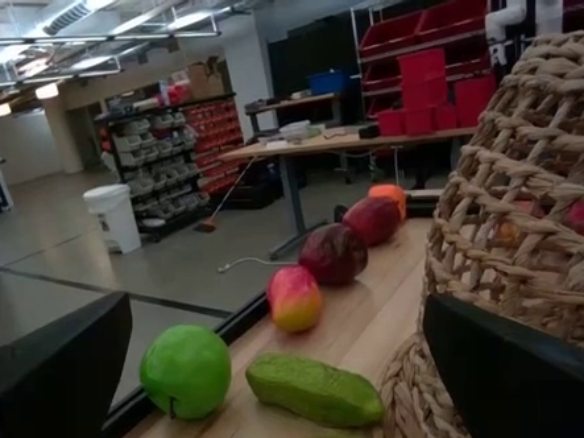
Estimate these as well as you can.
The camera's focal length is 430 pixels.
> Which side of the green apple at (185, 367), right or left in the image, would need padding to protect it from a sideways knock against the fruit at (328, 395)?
Right.
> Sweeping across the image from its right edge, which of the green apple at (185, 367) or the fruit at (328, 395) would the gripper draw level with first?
The fruit.
